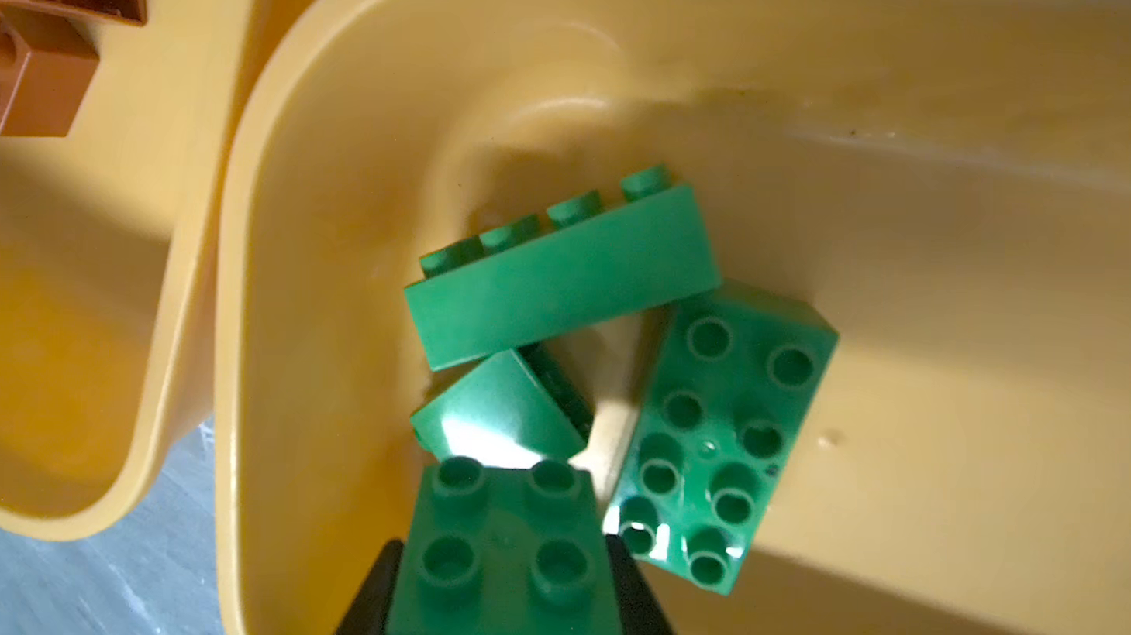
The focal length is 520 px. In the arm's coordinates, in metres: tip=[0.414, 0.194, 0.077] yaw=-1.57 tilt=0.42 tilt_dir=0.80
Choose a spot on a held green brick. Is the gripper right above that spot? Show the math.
Held green brick: at (501, 544)
Where the gripper would land: (485, 562)
Offset right in the picture ≈ 0.006 m
Offset up in the picture ≈ 0.012 m
Picture right, in the arm's axes = (cos(yaw), sin(yaw)) = (cos(-1.57), sin(-1.57)) = (0.001, -1.000)
Picture up, in the arm's axes = (-sin(yaw), cos(yaw)) = (1.000, 0.001)
Move = offset right × picture right + offset up × picture up = 0.006 × (0.001, -1.000) + 0.012 × (1.000, 0.001) = (0.012, -0.006) m
New position = tip + move = (0.414, 0.194) + (0.012, -0.006) = (0.426, 0.188) m
Distance to move = √(0.012² + (-0.006)²) = 0.013 m
Lined up (within 0.02 m)? 0.013 < 0.02, so yes
